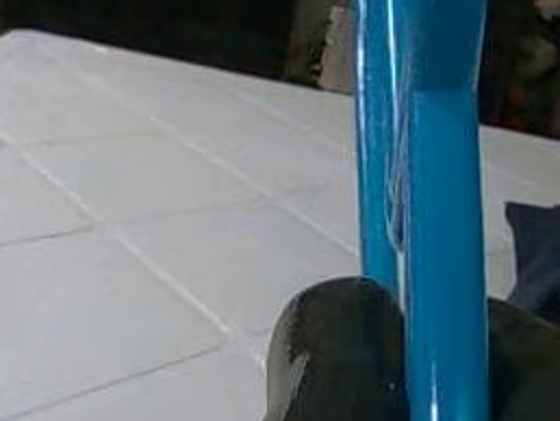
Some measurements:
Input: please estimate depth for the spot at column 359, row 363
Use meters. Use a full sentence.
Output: The range from the camera to the spot at column 359, row 363 is 0.073 meters.
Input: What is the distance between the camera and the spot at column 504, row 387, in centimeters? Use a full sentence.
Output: Relative to the camera, the spot at column 504, row 387 sits at a depth of 7.0 centimeters.
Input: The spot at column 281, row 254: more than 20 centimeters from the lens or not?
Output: yes
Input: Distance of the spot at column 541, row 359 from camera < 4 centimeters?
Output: no
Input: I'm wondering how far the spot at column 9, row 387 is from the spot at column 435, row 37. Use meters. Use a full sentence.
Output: As the crow flies, the spot at column 435, row 37 to the spot at column 9, row 387 is 0.231 meters.
